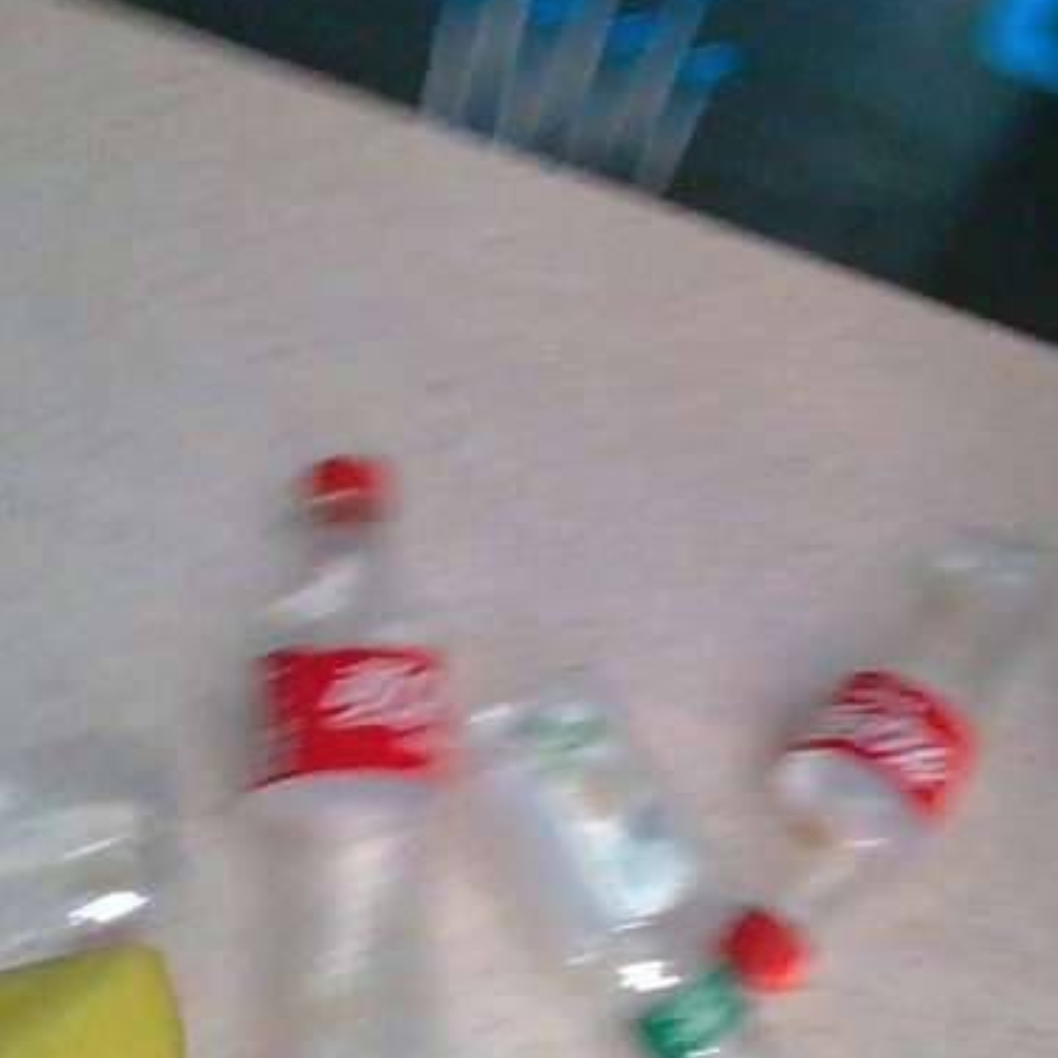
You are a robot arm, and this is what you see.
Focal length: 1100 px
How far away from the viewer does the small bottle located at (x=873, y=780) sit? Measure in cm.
40.8 cm
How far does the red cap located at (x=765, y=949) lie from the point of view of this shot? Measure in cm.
38.3 cm
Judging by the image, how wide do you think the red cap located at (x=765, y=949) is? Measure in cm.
3.2 cm
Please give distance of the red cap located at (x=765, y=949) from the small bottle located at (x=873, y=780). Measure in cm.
7.4 cm
